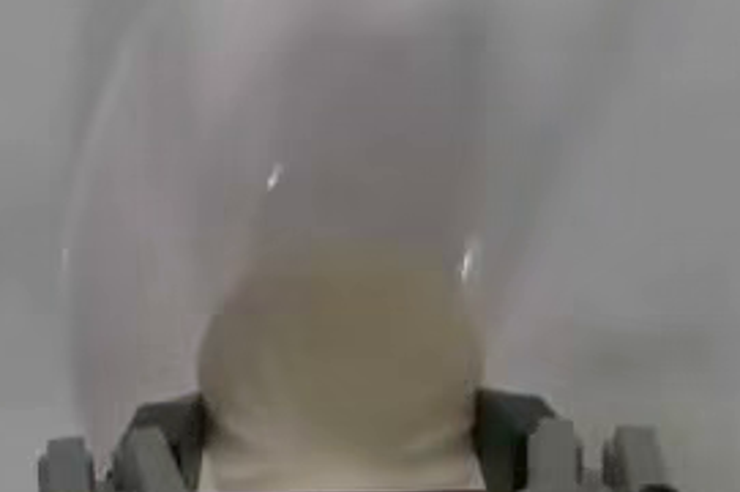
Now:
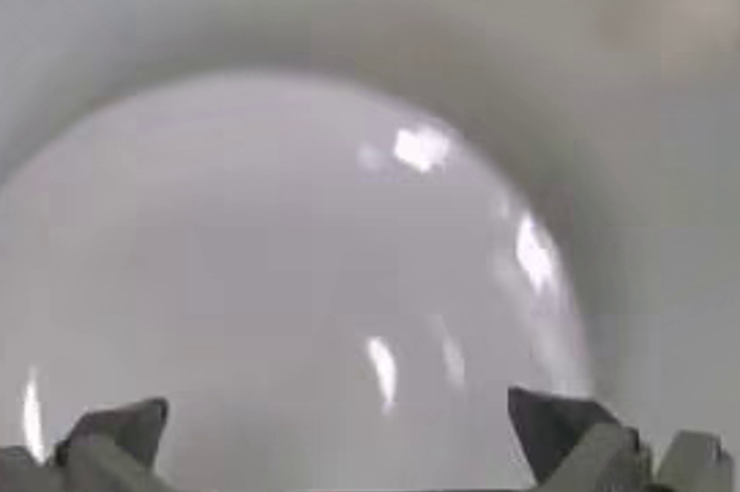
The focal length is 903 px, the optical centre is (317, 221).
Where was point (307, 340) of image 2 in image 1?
[675, 180]
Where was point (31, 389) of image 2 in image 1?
hidden
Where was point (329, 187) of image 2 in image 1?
out of view
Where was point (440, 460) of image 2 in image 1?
out of view
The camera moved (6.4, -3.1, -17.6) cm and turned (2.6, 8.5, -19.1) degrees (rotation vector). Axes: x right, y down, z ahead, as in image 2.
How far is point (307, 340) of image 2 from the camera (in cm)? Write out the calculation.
Same point in image 1: (675, 180)
Lens distortion: small
Without the rotation = (675, 180) rotated by (-2.6, -8.5, 19.1) degrees = (518, 314)
Shift in x = 518 - 307 = 211 px
Pixels from centre = 518 - 317 = 201 px
Depth = (focal length * move right - pixels from centre * move ahead) / shift = (903 * 6.4 - 201 * (-17.6)) / 211 = (5779.2 - (-3537.6)) / 211 = 9316.8 / 211 = 44.2 cm
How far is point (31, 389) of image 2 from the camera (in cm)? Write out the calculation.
Same point in image 1: hidden, so can't triangulate
Estimated depth ≈ 42.6 cm
